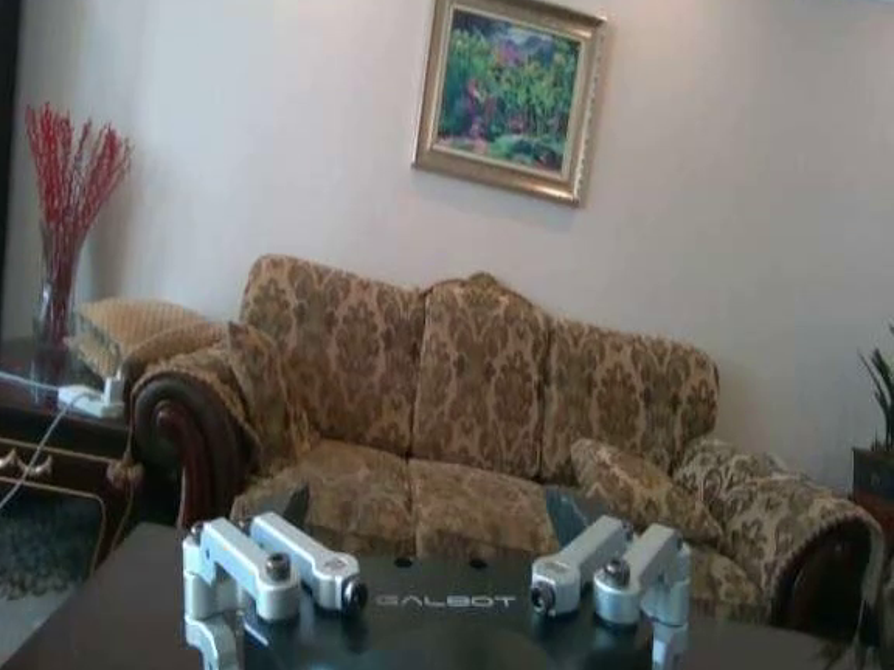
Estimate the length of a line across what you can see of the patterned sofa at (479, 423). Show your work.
True size ~ 207.7 cm
Edge pixels: (152, 367), (805, 480)
Size in pixels = sqrt((805 - 152)**2 + (480 - 367)**2) = 663 px
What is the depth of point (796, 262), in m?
2.38
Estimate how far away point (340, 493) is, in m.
1.48
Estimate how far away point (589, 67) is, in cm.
227.3
